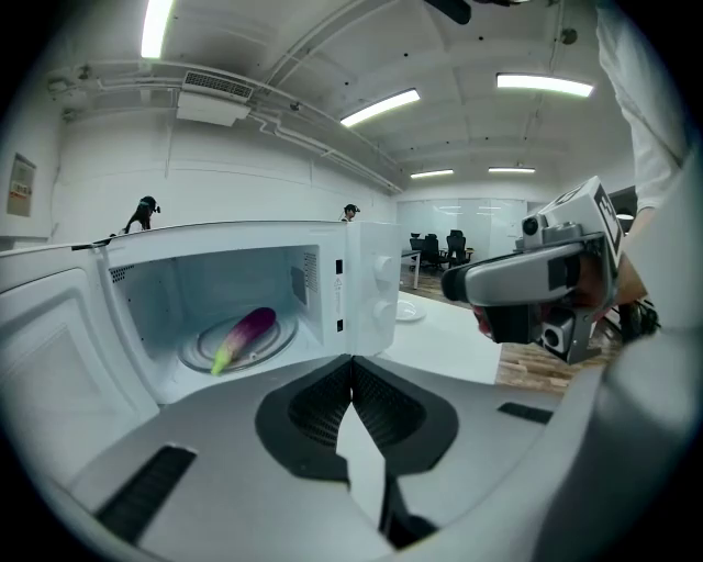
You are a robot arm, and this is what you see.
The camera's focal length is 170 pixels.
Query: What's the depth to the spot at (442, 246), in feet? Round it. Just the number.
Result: 15
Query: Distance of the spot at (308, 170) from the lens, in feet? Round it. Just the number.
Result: 9
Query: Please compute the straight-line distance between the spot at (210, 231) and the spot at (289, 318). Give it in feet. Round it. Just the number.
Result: 1
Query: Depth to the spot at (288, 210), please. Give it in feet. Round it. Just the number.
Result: 9
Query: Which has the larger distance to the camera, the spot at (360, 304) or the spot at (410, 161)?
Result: spot at (410, 161)
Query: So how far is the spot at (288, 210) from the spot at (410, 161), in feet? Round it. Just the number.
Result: 13
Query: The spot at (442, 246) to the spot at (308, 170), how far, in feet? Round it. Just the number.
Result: 13
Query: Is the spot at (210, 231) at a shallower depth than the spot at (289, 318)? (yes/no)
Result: Yes.
